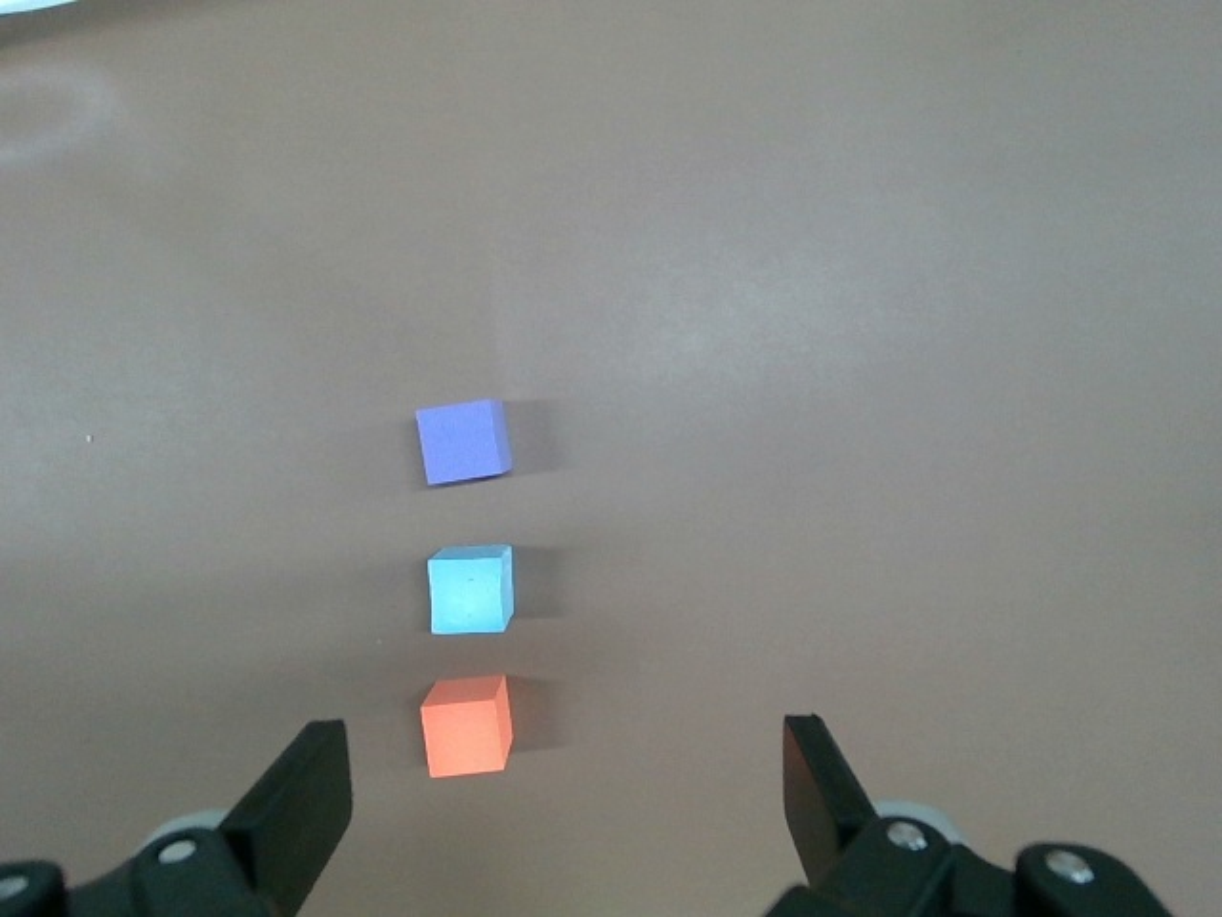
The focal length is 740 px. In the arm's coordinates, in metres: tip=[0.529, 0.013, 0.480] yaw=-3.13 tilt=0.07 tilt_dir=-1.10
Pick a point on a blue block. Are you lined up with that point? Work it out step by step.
Blue block: at (464, 438)
Spot straight below the gripper: (614, 498)
Gap right in the image ≈ -0.116 m
Gap up in the image ≈ 0.055 m
Image right, in the arm's axes = (cos(yaw), sin(yaw)) = (cos(-3.13), sin(-3.13)) = (-1.000, -0.012)
Image up, in the arm's axes = (-sin(yaw), cos(yaw)) = (0.012, -1.000)
Move = gap right × image right + gap up × image up = -0.116 × (-1.000, -0.012) + 0.055 × (0.012, -1.000) = (0.117, -0.054) m
Target = tip + move = (0.529, 0.013) + (0.117, -0.054) = (0.646, -0.041) m
Length of the move = √(0.117² + (-0.054)²) = 0.129 m
Lined up (within 0.02 m)? 0.129 ≥ 0.02, so no
